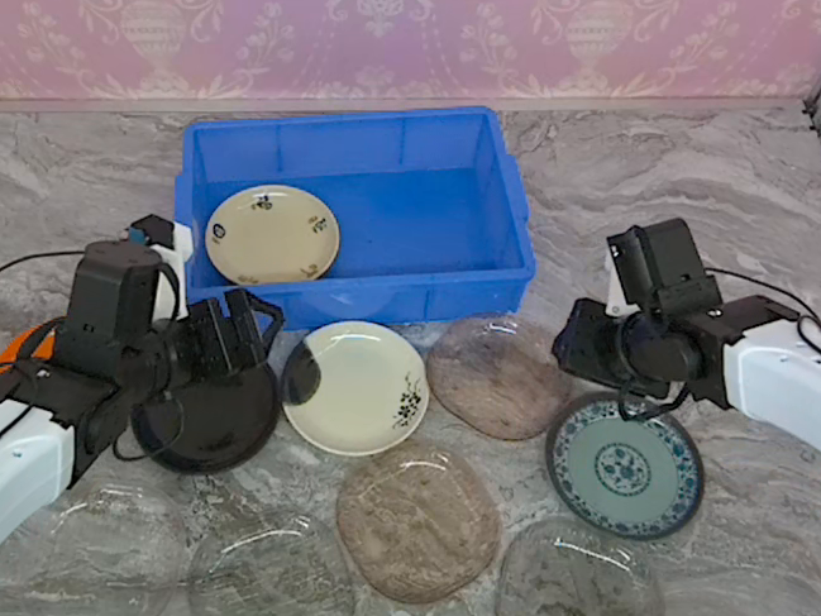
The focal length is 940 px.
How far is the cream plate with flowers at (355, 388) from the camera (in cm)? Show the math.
Real size ~ 15.3 cm
Opposite edges: (281, 388), (429, 388)
Apparent size = 429 - 281 = 148 px
Depth = focal length * real size / apparent size = 940 * 15.3 / 148 = 97.2 cm
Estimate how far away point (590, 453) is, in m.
0.928
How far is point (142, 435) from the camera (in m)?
0.928
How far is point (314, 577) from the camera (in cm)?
85.8
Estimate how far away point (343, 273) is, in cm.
107.2
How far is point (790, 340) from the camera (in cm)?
62.1
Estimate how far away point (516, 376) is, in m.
0.990
